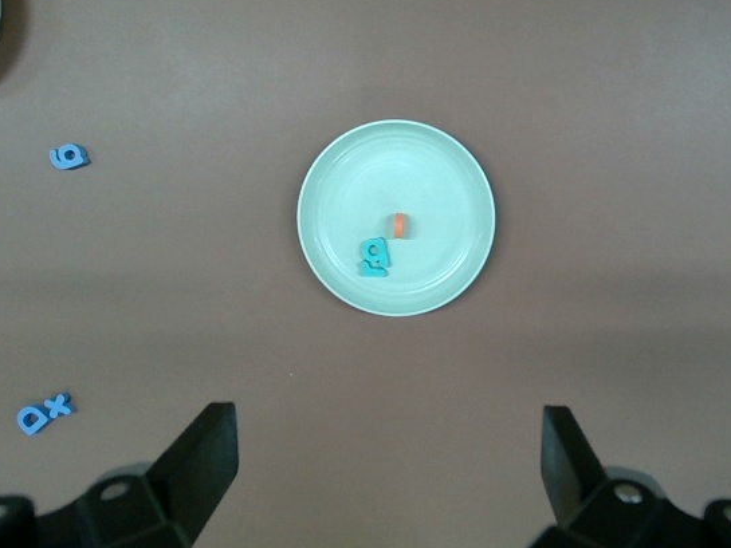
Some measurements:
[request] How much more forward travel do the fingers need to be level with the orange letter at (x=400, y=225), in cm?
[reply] about 37.4 cm
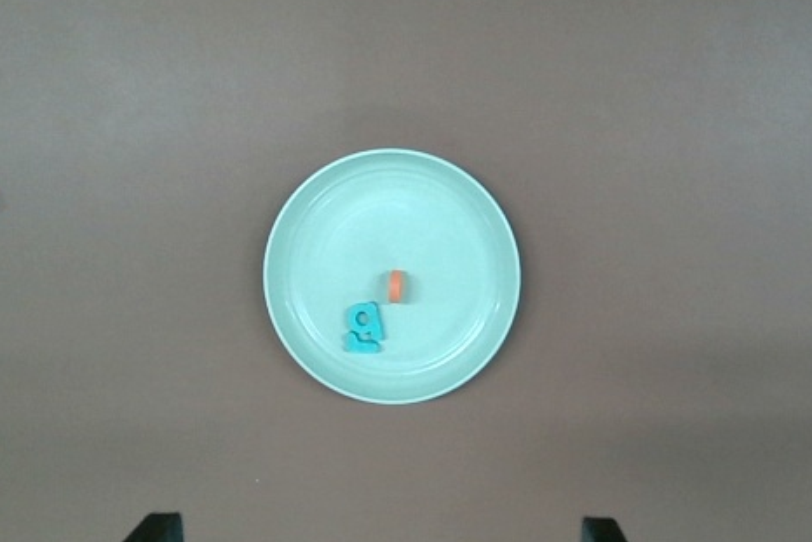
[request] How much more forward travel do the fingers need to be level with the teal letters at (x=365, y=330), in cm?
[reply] about 37.9 cm
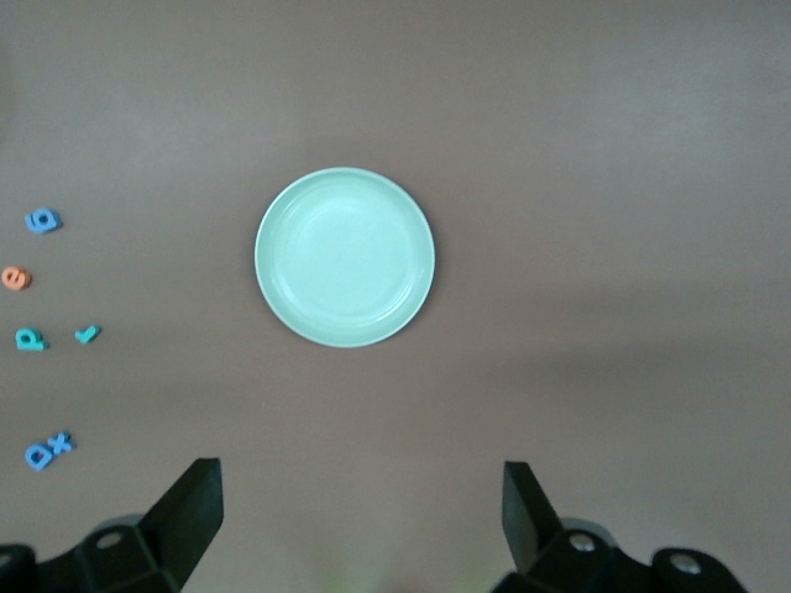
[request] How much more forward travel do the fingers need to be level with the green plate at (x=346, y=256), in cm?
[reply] about 39.3 cm
